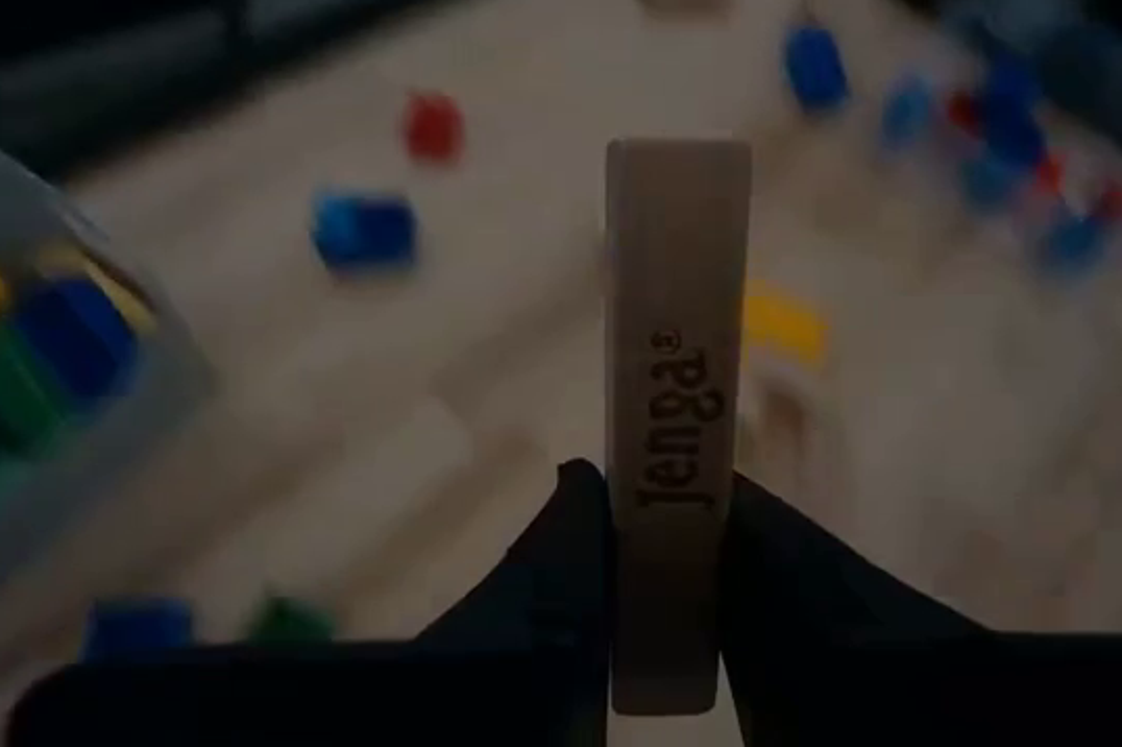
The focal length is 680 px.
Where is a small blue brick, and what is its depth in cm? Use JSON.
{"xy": [363, 228], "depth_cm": 37.5}
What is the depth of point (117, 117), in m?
0.40
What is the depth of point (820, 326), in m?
0.42
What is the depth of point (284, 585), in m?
0.32
